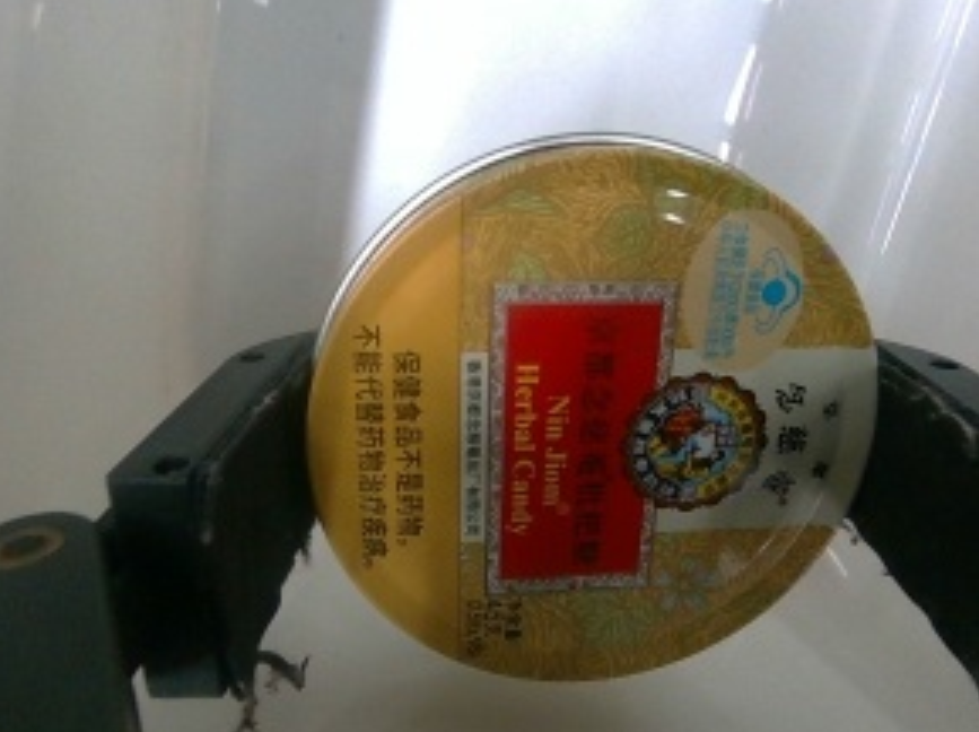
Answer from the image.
1. To grasp the round candy tin located at <594, 415>, what opening width is needed?
6.6 cm
2. the depth at the round candy tin located at <594, 415>?
8.3 cm
